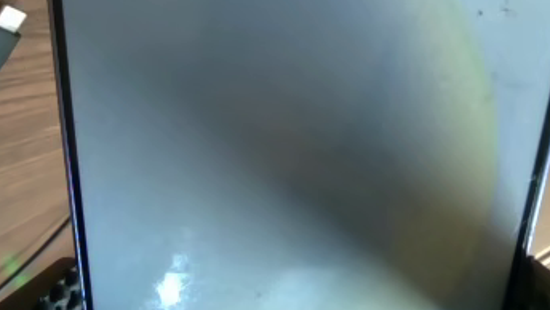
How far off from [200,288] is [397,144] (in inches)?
1.60

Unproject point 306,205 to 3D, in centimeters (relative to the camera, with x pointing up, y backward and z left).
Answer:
(-0.8, -8.3, -0.5)

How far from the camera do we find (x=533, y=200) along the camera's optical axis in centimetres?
8.1

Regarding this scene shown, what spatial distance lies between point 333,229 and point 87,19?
4.9cm

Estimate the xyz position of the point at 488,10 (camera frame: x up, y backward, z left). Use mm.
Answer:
(20, -69, -29)

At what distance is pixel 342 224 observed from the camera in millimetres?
84

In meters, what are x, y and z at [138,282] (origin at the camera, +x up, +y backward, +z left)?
(-0.021, -0.089, 0.023)

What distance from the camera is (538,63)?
2.83 inches

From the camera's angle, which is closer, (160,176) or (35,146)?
(160,176)

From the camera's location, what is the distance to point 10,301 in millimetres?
78

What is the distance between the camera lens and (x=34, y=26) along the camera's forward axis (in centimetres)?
17.4

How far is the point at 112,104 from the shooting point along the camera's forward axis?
7.6 centimetres

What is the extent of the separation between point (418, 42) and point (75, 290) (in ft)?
0.22

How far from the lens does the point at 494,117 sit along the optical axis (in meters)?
0.08

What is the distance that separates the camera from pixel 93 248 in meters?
0.09

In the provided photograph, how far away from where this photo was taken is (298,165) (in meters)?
0.08

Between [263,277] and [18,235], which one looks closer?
[263,277]

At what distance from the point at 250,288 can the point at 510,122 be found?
49 millimetres

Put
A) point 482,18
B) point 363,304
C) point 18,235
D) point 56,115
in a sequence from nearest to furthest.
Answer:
point 482,18 → point 363,304 → point 56,115 → point 18,235

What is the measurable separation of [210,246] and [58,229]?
0.32 metres

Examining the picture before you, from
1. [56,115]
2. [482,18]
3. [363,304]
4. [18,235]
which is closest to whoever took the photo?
[482,18]
